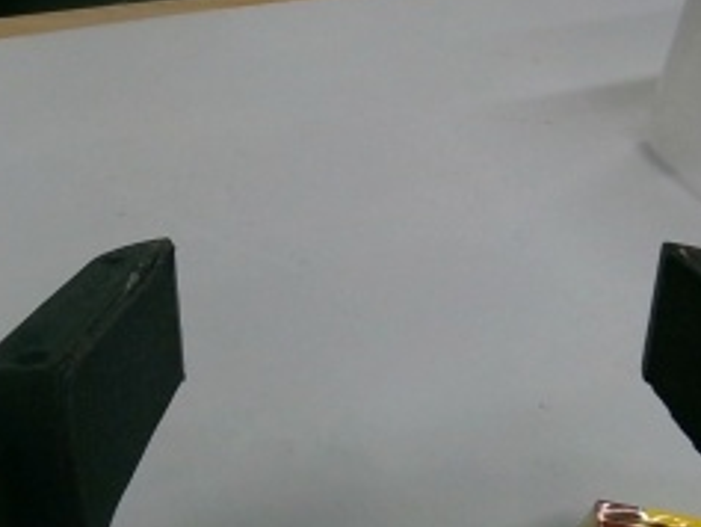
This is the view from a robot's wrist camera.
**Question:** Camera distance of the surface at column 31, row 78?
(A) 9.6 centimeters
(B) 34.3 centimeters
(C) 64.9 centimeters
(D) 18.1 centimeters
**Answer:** (B)

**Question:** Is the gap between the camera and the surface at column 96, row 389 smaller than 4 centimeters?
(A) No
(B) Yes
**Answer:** (A)

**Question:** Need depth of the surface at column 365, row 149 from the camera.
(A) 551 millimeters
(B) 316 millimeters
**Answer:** (B)

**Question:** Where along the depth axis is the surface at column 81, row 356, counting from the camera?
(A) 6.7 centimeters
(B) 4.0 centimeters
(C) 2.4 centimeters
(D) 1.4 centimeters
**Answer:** (A)

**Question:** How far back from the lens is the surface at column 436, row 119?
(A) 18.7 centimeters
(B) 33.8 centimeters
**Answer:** (B)

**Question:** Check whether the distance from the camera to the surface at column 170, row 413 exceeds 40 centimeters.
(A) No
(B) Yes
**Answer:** (A)

